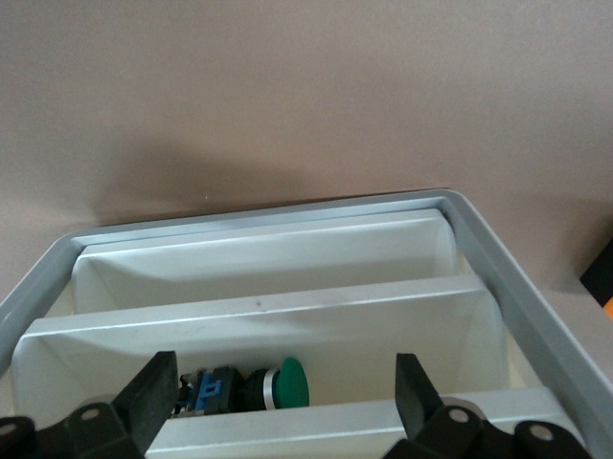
Comparing the point at (143, 133) with the point at (69, 227), the object at greater depth is the point at (69, 227).
Going straight from the point at (127, 37) to the point at (69, 227) covers 150 mm.
Comparing the point at (38, 142) with the point at (127, 37), the nearer to the camera is the point at (127, 37).
Between the point at (439, 204) and the point at (320, 312), the one that lies farther from the camera is the point at (439, 204).
In camera coordinates, the point at (313, 46) has a depth of 205 mm.
The vector from the point at (439, 204) to the point at (143, 133) has a length of 199 mm.
A string stretched from the point at (38, 142) to the point at (320, 312) would measure 210 mm.
